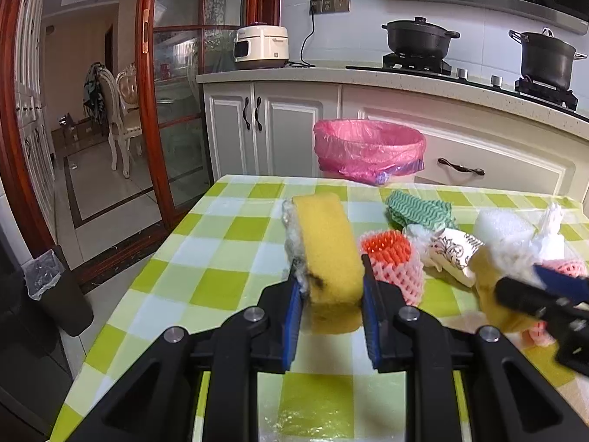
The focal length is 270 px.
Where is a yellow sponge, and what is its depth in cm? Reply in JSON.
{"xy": [332, 254], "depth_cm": 10.7}
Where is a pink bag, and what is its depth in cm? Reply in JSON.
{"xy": [368, 152], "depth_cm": 48.6}
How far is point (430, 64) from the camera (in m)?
0.749
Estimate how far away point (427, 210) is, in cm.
31.2
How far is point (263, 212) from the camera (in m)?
0.400
